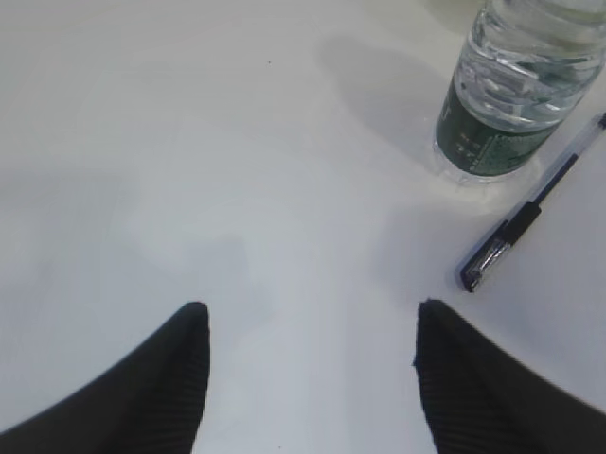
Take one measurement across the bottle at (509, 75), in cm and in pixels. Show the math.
True size ≈ 5.4 cm
Edge pixels: (461, 53), (575, 105)
Apparent size = √((575 - 461)² + (105 - 53)²) = 125 px
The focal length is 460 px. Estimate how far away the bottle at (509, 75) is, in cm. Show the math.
Distance = focal length × true size / apparent size = 460 × 5.4 / 125 = 19.9 cm
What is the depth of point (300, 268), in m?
0.299
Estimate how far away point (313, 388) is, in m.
0.276
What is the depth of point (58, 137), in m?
0.347
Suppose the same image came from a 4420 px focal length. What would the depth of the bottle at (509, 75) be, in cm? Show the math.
Distance = focal length × true size / apparent size = 4420 × 5.4 / 125 = 190.9 cm
